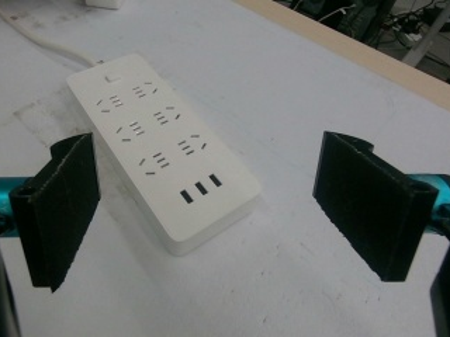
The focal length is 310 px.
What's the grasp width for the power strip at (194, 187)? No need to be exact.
0.08 meters

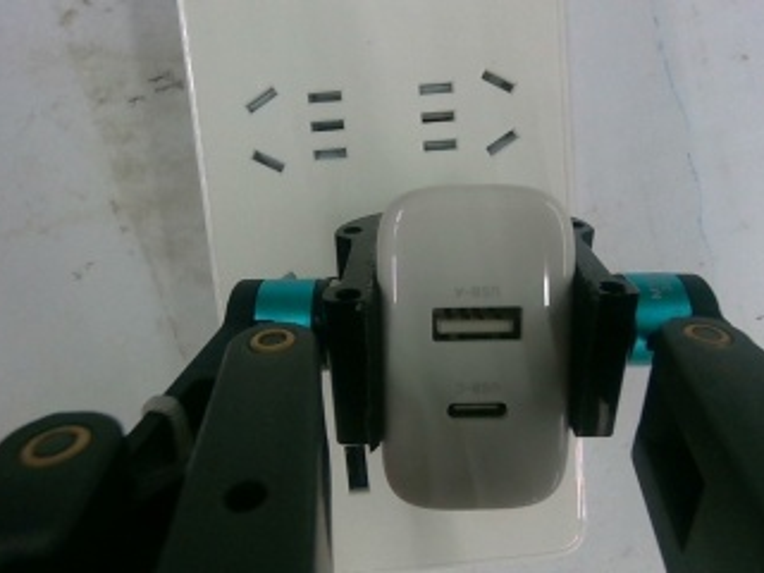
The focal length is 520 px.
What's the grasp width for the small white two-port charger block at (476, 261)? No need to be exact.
0.03 meters

